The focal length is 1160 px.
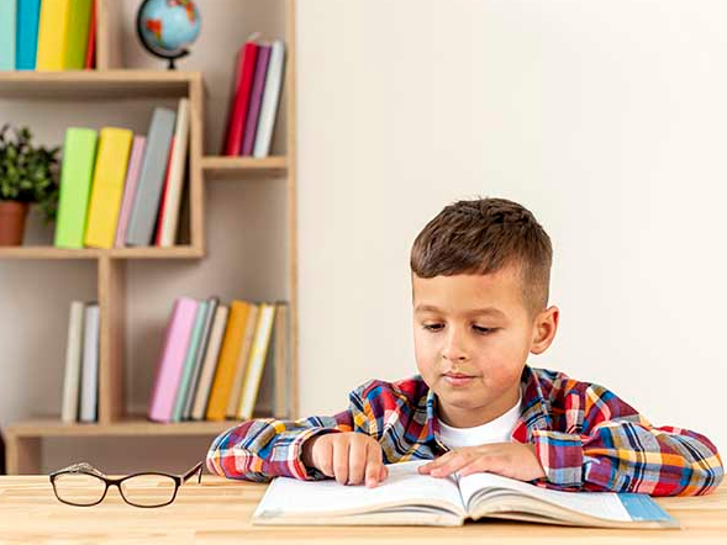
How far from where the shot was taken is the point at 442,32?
8.31 ft

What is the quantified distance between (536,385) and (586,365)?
1.06 metres

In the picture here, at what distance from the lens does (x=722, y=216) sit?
2.51 metres

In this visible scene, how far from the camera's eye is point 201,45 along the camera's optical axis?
2777 millimetres

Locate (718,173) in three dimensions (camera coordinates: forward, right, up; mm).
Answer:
(2509, 764, 214)

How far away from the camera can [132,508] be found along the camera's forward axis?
1.13 metres

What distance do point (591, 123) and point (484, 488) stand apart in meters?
1.58

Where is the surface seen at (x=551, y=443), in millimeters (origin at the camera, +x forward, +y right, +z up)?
(1209, 195, -178)

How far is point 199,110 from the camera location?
254cm

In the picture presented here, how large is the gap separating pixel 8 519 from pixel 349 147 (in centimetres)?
156

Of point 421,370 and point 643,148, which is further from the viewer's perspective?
point 643,148

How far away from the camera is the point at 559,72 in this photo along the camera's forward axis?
2.53 m

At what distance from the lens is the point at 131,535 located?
1008 millimetres

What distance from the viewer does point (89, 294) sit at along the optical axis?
277 centimetres

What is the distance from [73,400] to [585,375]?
1.13m

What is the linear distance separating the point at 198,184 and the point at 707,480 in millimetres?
1530

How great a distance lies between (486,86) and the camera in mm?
2530

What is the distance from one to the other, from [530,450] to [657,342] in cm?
137

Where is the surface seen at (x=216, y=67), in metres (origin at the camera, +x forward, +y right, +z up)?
(2.78, -0.35, 0.49)
